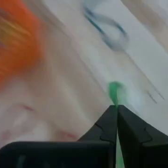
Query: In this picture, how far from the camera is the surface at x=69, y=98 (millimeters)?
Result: 184 mm
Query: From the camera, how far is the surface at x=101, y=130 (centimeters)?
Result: 6.6 cm
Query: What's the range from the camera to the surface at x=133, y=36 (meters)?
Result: 0.201 m
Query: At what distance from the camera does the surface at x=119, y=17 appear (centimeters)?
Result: 21.4 cm
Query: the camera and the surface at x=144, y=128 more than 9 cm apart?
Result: No
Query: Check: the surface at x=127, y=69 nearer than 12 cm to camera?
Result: No
